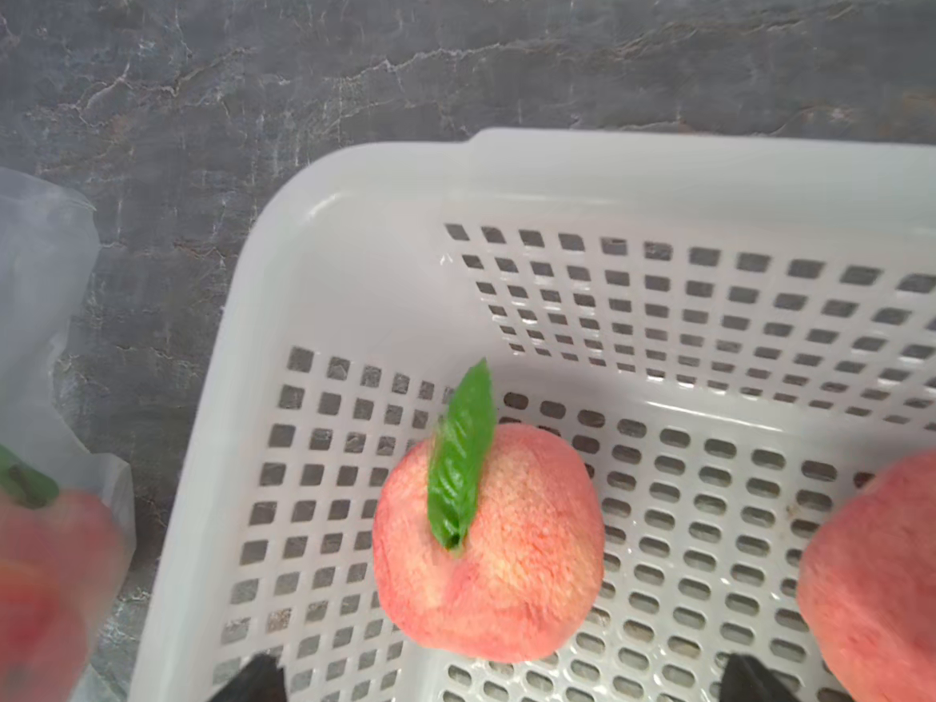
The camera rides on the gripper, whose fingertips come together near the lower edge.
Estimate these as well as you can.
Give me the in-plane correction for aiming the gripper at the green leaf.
left: 0.011 m; up: 0.003 m
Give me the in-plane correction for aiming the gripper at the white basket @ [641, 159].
right: 0.028 m; up: 0.077 m
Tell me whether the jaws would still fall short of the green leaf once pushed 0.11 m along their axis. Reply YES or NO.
NO
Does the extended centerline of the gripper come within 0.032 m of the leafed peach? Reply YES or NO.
YES
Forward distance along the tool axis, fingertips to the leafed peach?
approximately 0.047 m
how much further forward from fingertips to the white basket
approximately 0.056 m
